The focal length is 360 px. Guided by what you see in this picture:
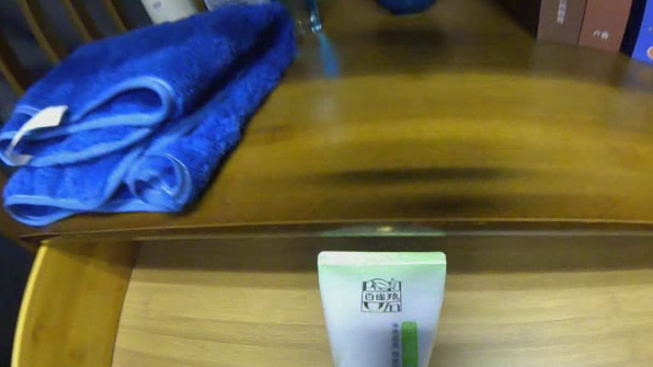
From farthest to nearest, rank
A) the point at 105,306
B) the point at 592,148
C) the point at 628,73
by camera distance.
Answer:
1. the point at 105,306
2. the point at 628,73
3. the point at 592,148

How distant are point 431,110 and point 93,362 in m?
0.343

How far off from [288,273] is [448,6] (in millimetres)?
317

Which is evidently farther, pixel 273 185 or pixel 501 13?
pixel 501 13

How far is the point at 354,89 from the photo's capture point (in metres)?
0.211

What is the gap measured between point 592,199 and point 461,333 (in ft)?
0.426

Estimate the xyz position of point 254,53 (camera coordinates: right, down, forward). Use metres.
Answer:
(-0.048, -0.098, 0.216)

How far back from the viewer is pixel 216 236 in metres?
0.160

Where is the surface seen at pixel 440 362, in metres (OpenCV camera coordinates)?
(0.069, 0.125, 0.186)

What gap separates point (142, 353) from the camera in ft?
0.807

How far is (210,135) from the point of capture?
17.8 cm

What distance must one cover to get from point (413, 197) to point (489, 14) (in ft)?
0.841

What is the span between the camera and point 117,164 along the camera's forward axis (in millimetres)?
161

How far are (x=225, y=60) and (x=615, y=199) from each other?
0.207 m

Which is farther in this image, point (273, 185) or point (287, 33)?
point (287, 33)

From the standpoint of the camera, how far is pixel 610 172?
0.422 feet

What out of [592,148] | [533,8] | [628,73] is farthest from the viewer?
[533,8]

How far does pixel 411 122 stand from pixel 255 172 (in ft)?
0.269

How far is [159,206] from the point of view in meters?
0.169

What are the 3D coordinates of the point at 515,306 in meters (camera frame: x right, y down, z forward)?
(0.121, 0.087, 0.194)

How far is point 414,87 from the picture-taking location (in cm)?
20.0

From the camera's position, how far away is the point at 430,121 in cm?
17.5

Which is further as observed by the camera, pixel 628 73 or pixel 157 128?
pixel 628 73
